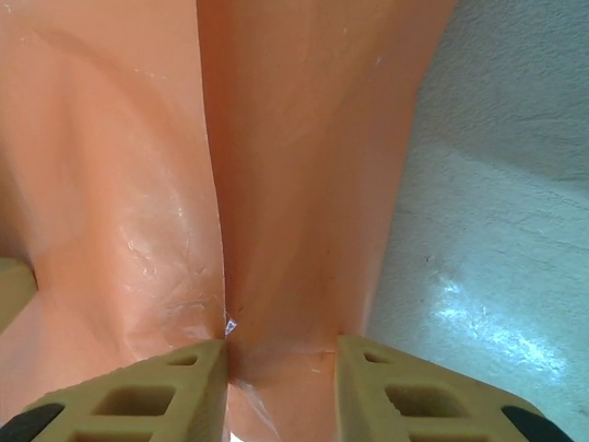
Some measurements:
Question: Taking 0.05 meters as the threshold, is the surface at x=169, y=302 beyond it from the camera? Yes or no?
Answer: yes

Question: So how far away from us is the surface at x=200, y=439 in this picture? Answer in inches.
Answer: 2.7

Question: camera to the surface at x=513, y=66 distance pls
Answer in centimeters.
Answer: 10.8

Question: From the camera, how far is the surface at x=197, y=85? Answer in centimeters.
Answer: 8.3

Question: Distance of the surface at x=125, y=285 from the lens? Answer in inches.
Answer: 4.3

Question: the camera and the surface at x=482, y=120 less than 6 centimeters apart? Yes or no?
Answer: no

